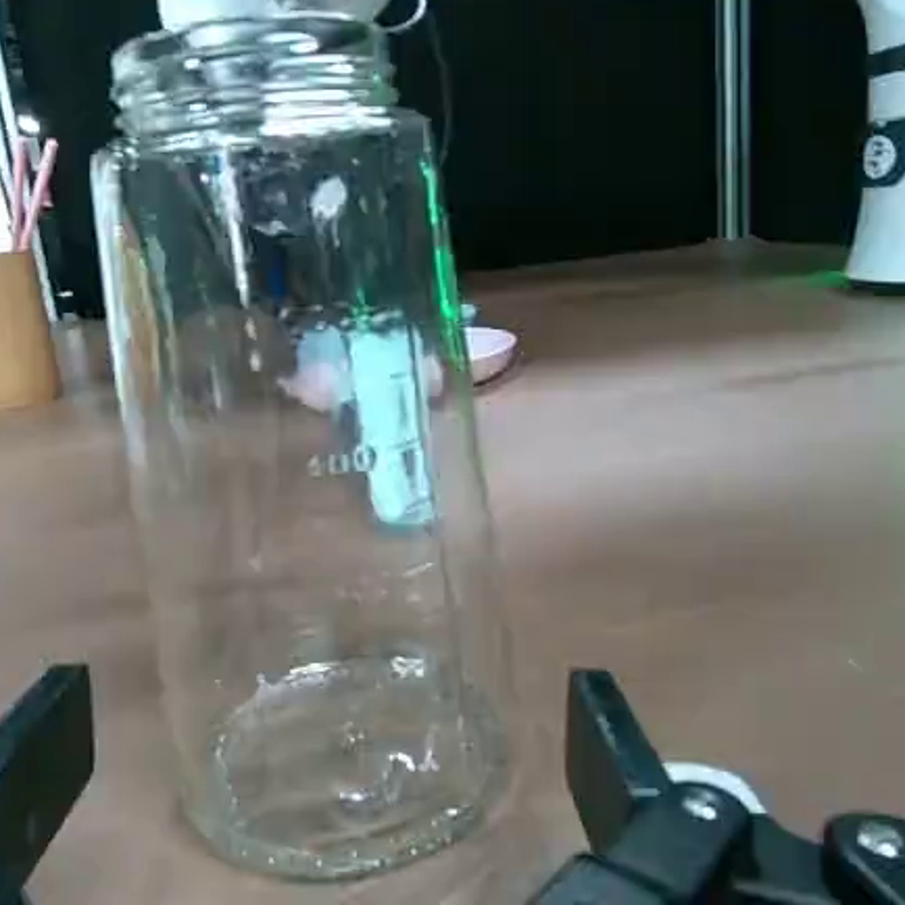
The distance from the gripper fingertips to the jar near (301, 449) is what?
Around 45 millimetres, I'd say.
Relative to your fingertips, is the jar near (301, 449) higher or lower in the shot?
In the shot, the jar near (301, 449) appears higher than the fingertips.
